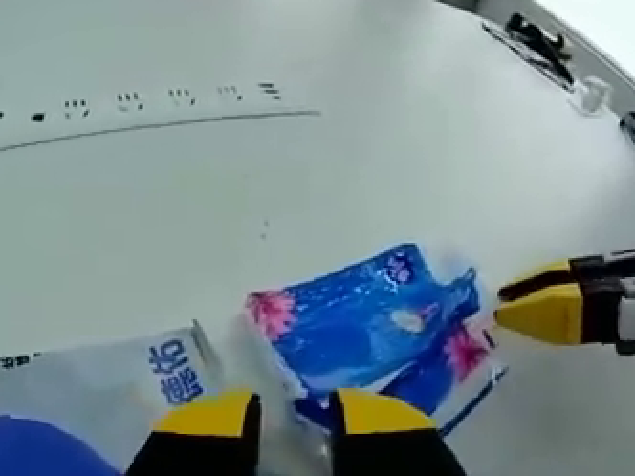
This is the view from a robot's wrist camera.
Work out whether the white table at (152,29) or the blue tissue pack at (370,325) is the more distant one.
the white table
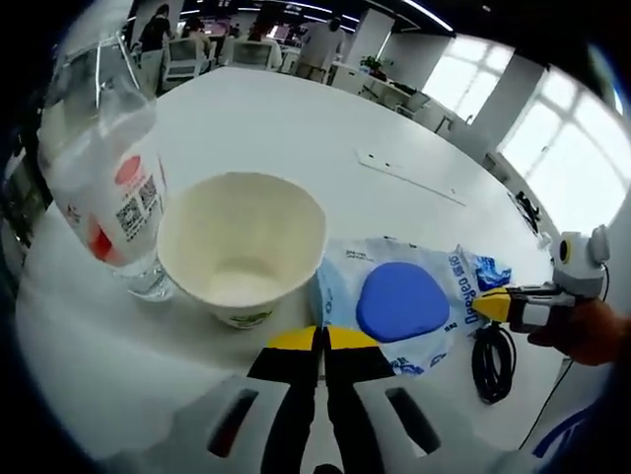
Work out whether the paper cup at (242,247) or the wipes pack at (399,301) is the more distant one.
the wipes pack
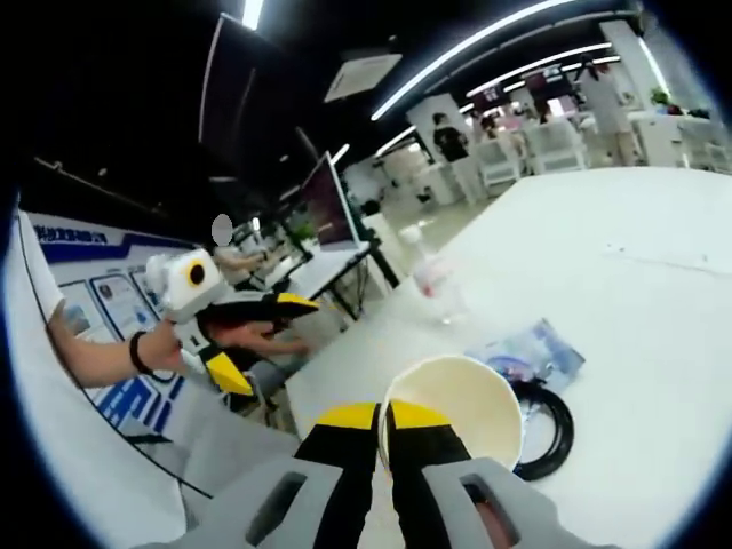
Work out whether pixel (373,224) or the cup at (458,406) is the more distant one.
pixel (373,224)
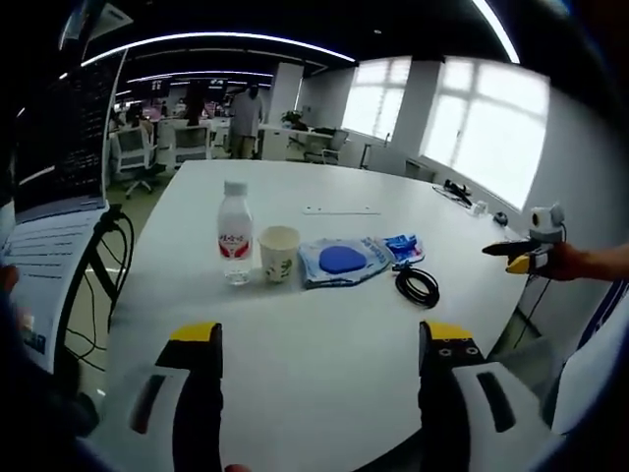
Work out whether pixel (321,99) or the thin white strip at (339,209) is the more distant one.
pixel (321,99)
